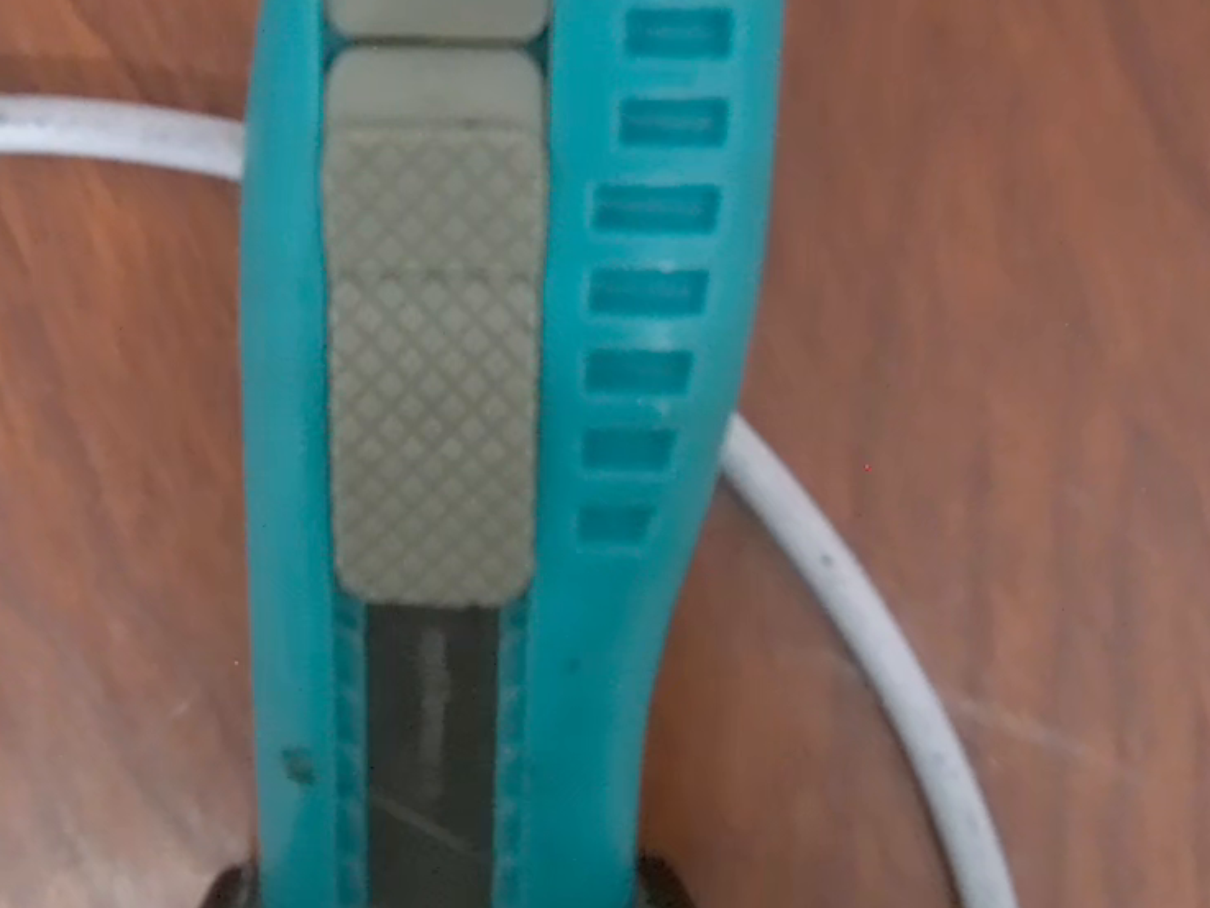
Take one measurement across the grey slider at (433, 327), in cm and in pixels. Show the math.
Real span ~ 1.3 cm
Edge pixels: (327, 327), (540, 327)
Span in pixels = 540 - 327 = 213 px
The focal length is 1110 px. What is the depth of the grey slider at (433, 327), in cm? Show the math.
Distance from the camera = focal length * real span / span in pixels = 1110 * 1.3 / 213 = 6.8 cm
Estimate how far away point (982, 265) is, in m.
0.088
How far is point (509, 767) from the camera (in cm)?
7.7
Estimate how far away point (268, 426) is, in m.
0.074
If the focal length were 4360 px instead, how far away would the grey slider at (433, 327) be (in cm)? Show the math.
Distance from the camera = focal length * real span / span in pixels = 4360 * 1.3 / 213 = 26.6 cm
